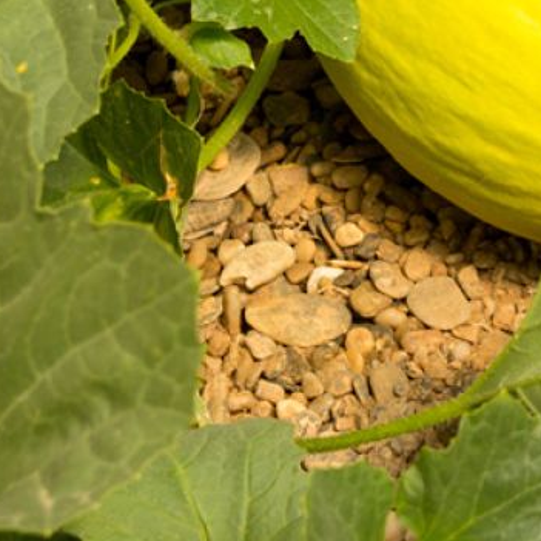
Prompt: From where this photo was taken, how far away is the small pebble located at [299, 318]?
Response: Close to 113.6 cm.

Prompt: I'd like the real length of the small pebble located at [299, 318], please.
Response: It's 4.3 cm long.

